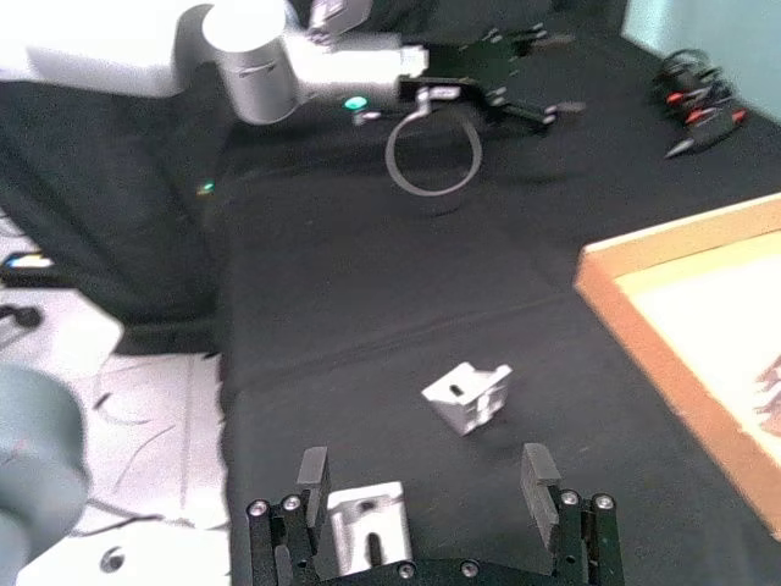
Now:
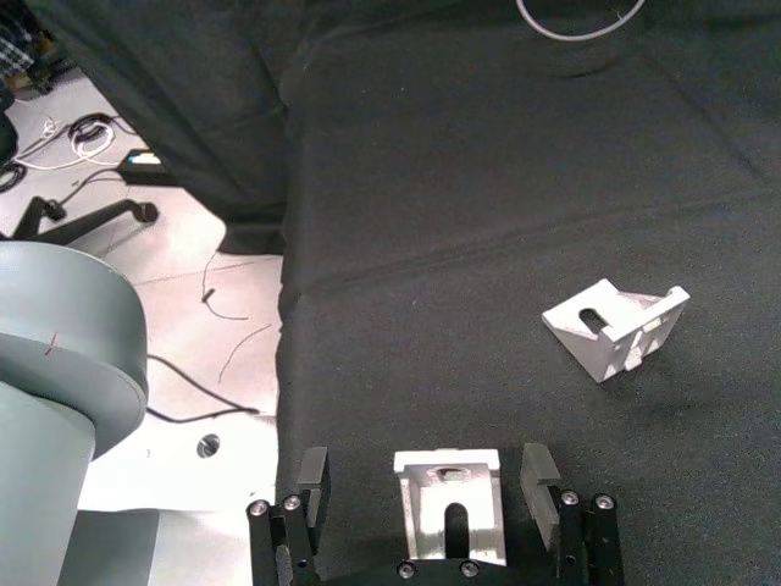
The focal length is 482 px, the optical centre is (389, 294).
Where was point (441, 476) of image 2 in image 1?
[362, 510]
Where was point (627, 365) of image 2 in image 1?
[480, 421]
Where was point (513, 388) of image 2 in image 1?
[406, 446]
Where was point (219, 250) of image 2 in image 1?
[113, 353]
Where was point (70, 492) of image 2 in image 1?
out of view
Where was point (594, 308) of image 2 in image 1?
[456, 383]
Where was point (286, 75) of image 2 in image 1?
[208, 206]
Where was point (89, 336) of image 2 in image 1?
[46, 441]
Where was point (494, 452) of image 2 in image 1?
[395, 484]
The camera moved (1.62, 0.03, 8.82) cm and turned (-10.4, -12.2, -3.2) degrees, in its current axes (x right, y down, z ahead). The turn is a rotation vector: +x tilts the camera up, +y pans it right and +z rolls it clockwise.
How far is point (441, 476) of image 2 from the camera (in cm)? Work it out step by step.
In image 1: (362, 510)
Lens distortion: small
Corrected for the turn = (362, 510) rotated by (10.4, 12.2, 3.2) degrees = (455, 414)
Parallax in y = 414 − 476 = -62 px
Pixels from centre = 414 − 294 = 120 px
Depth = (focal length × move down − pixels from centre × move ahead) / parallax = (482 × 0.03 − 120 × 8.82) / (-62) = (14.46 − 1058.4) / (-62) = -1043.94 / (-62) = 16.8 cm
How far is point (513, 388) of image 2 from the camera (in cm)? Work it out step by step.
In image 1: (406, 446)
Lens distortion: small
Corrected for the turn = (406, 446) rotated by (10.4, 12.2, 3.2) degrees = (502, 360)
Parallax in y = 360 − 388 = -28 px
Pixels from centre = 360 − 294 = 66 px
Depth = (focal length × move down − pixels from centre × move ahead) / parallax = (482 × 0.03 − 66 × 8.82) / (-28) = (14.46 − 582.12) / (-28) = -567.66 / (-28) = 20.3 cm
